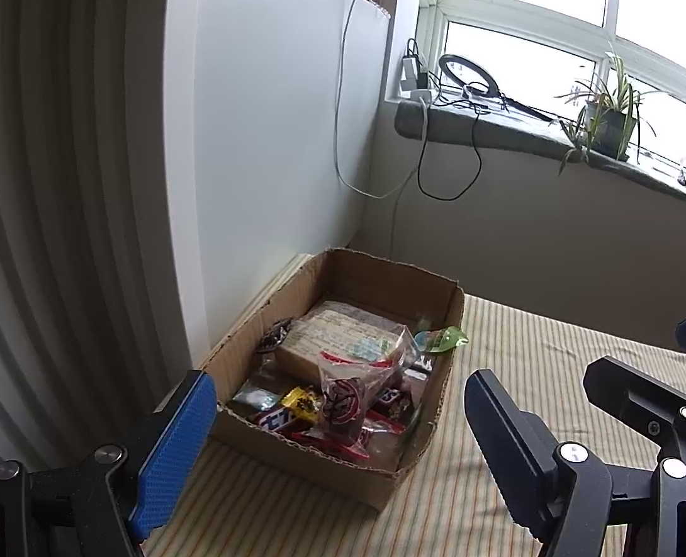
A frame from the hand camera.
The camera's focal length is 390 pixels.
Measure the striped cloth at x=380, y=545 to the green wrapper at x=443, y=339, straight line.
18.7 cm
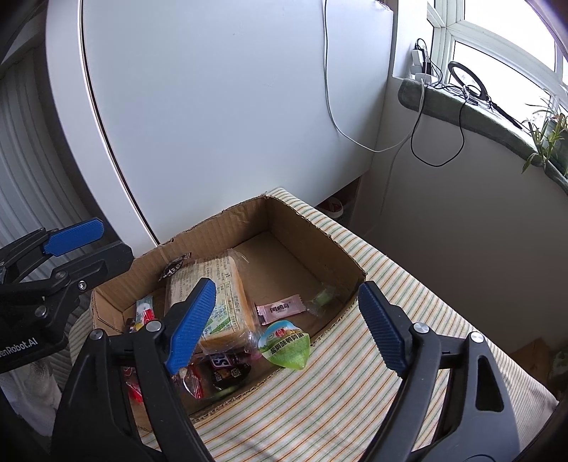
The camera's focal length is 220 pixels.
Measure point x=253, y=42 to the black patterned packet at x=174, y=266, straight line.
28.8 cm
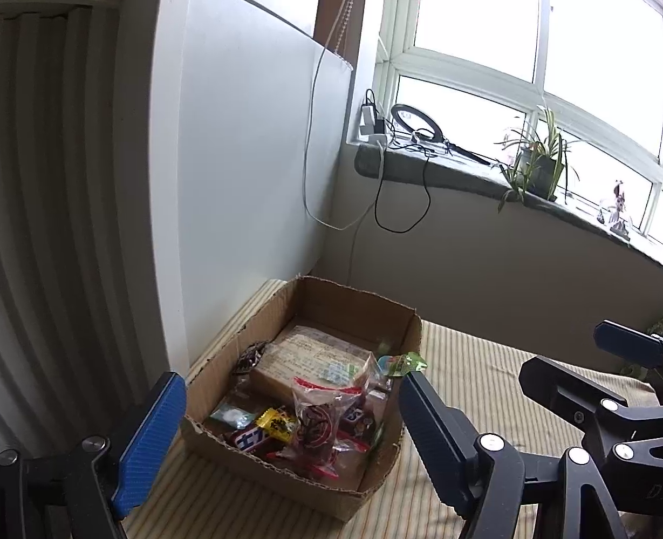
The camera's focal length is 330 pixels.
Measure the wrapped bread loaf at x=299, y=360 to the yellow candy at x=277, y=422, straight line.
6.9 cm
